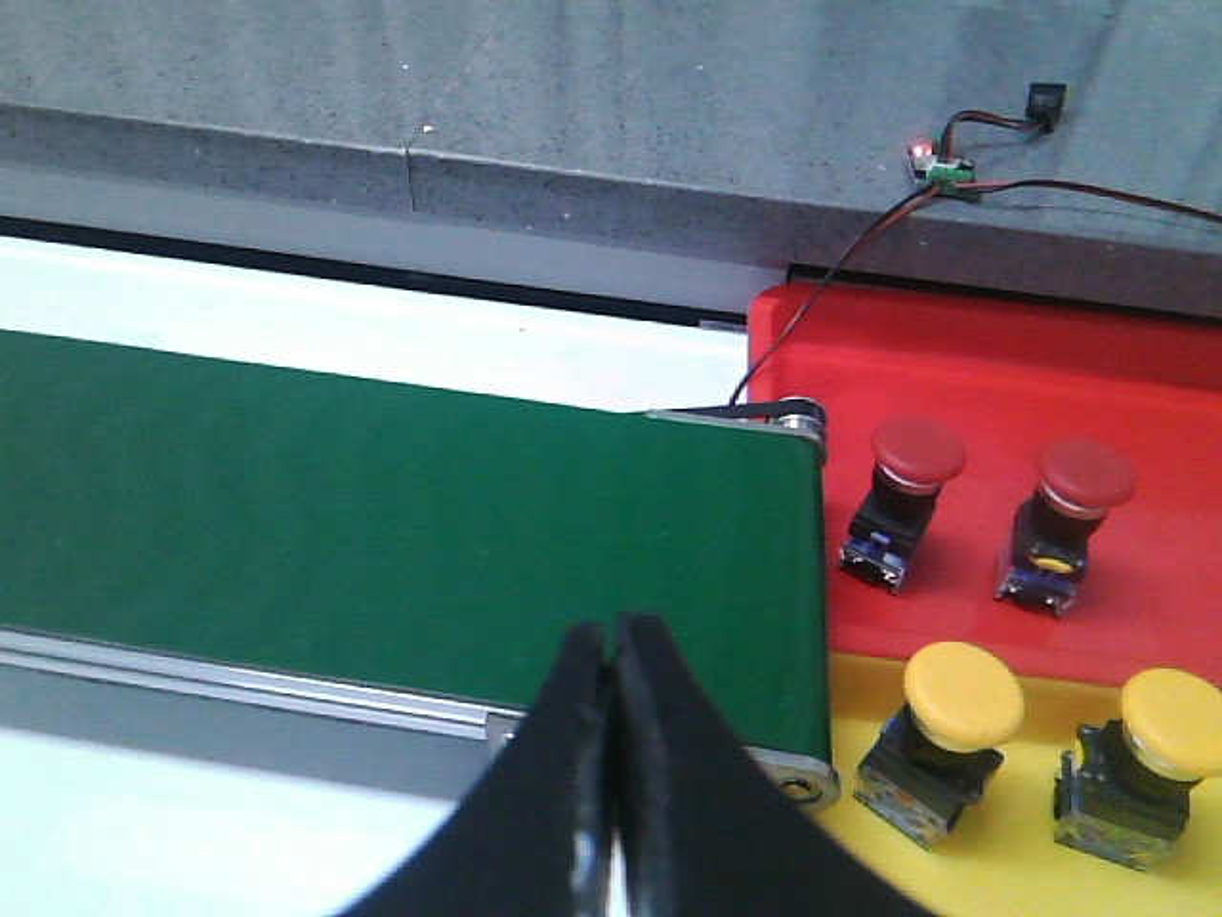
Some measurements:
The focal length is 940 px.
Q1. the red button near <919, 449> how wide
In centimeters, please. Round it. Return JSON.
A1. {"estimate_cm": 4}

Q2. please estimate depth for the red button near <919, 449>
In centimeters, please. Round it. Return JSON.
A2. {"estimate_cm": 39}

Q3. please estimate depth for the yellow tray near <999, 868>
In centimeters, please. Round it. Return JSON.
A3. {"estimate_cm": 34}

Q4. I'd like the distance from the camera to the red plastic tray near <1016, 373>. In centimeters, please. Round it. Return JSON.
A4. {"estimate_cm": 54}

